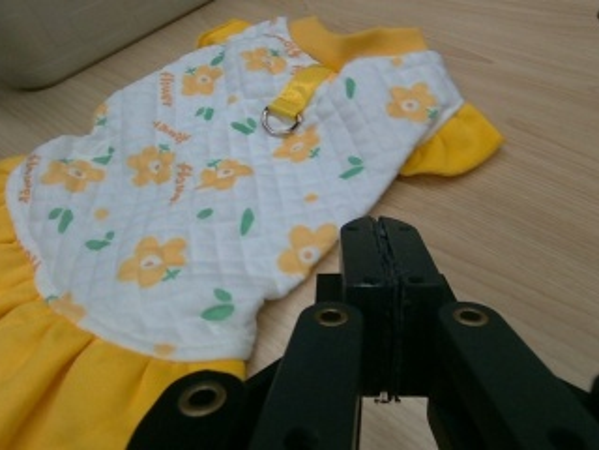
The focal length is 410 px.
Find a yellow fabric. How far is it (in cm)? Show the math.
Pixel: (468, 139)
Edges: (434, 135), (465, 169)
Span in pixels = √((465 − 434)² + (169 − 135)²) = 46 px
Actual span ≈ 2.6 cm
Distance = focal length × actual span ÷ span in pixels = 410 × 2.6 ÷ 46 = 23.2 cm
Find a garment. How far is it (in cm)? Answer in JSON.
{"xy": [165, 218], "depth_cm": 19.9}
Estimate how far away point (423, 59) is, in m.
0.24
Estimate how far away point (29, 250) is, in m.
0.20
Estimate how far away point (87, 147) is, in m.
0.24
